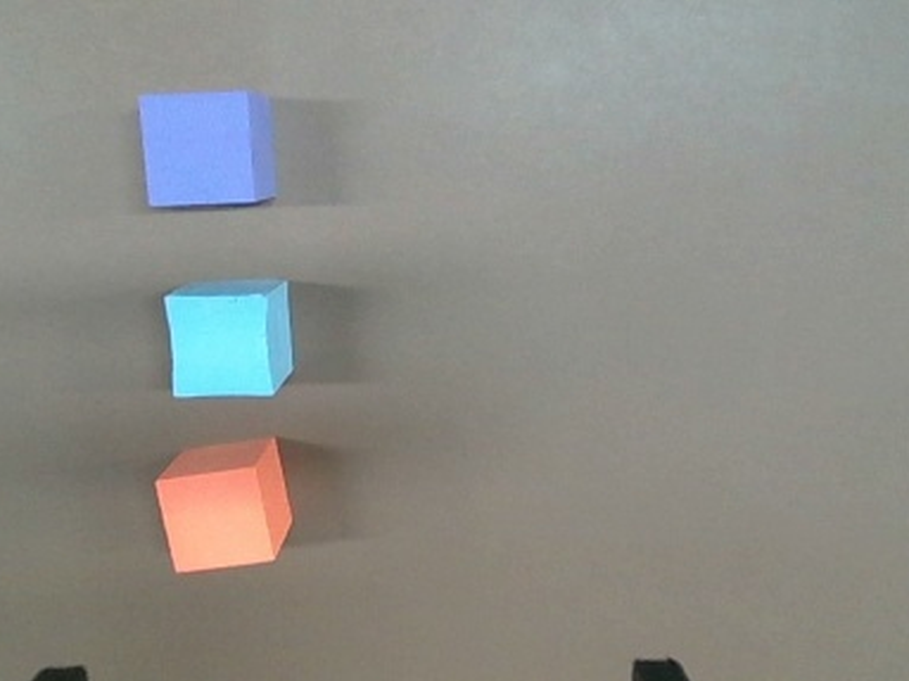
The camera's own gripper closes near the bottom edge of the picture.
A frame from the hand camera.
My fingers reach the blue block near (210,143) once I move 100 millimeters left, 128 millimeters up and 345 millimeters forward.
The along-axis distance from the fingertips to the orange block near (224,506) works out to 372 millimeters.
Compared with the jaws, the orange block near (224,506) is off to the left.
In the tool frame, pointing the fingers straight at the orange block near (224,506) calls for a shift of 103 millimeters left and 80 millimeters down.
